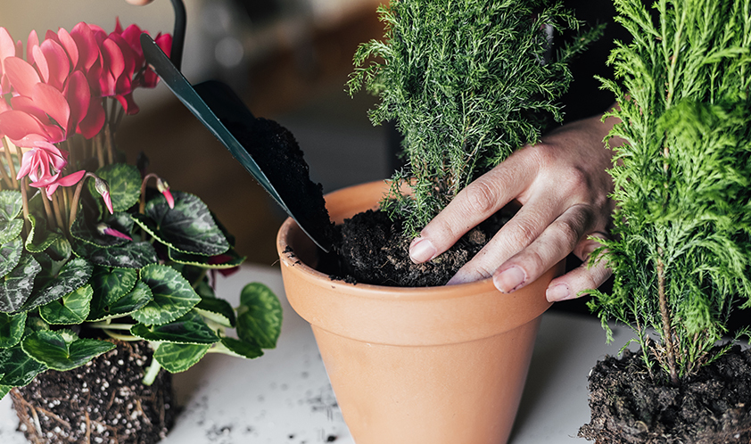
Prompt: Now find how far the heart-shaped leaf at pixel (183,225) is from the metal trowel at pixel (251,144). Reply in plain English.
Response: Approximately 3.8 inches.

Prompt: In this image, which is closer: the heart-shaped leaf at pixel (183,225) or the pink cyclamen flower at pixel (47,168)? Reply in plain English.
Response: The pink cyclamen flower sits closer.

Prompt: From the camera's viewpoint, is the spot at (689,155) closer in than the metal trowel at pixel (251,144)?
Response: Yes.

Prompt: What's the additional depth of the spot at (597,342) compared with the spot at (128,43)? Reply in plain English.
Response: Around 4.6 inches, I think.

Prompt: Please estimate how far the spot at (128,43) lies from the spot at (466,160). Reply in plain English.
Response: About 8.6 inches, straight-line.

